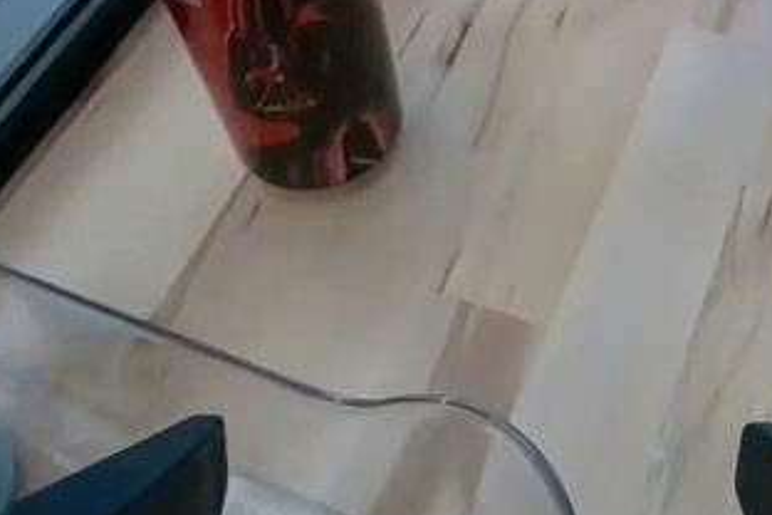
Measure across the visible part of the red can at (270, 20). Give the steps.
Real size ≈ 6.1 cm
Edge pixels: (181, 37), (378, 0)
Apparent size = √((378 − 181)² + (37 − 0)²) = 200 px
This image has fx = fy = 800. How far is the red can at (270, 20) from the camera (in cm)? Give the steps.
Distance = focal length × real size / apparent size = 800 × 6.1 / 200 = 24.4 cm
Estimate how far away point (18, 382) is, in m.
0.278
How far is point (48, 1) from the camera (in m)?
1.705
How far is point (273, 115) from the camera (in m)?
0.260
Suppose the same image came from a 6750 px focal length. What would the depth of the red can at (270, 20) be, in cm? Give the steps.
Distance = focal length × real size / apparent size = 6750 × 6.1 / 200 = 205.9 cm
